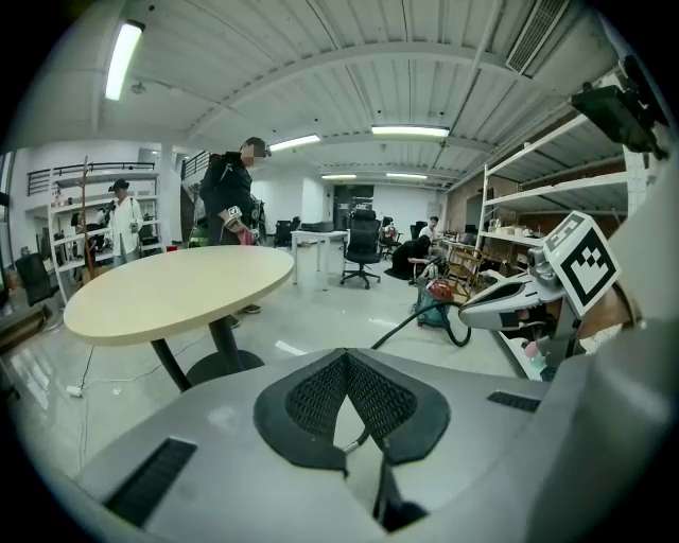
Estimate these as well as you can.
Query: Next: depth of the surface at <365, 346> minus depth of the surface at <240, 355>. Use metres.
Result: about 0.25 meters
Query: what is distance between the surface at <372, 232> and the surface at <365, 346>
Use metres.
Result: about 1.86 meters
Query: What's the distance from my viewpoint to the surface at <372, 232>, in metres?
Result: about 2.54 meters
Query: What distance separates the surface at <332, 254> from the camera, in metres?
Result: about 4.40 meters
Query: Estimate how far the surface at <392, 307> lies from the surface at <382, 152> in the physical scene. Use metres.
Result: about 3.87 meters
